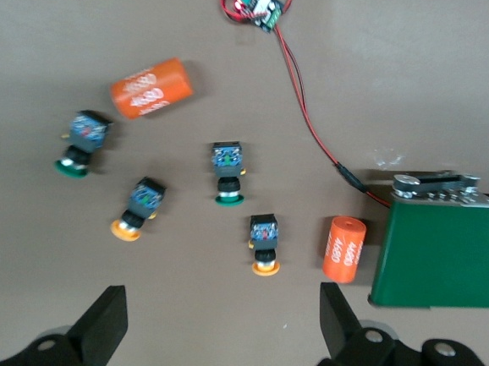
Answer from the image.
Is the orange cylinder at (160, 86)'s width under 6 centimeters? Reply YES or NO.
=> YES
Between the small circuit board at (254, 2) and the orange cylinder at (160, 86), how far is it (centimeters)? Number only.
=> 14
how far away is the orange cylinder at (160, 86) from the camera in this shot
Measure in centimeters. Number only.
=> 35
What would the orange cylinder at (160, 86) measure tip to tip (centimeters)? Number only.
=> 8
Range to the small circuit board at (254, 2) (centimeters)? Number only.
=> 36
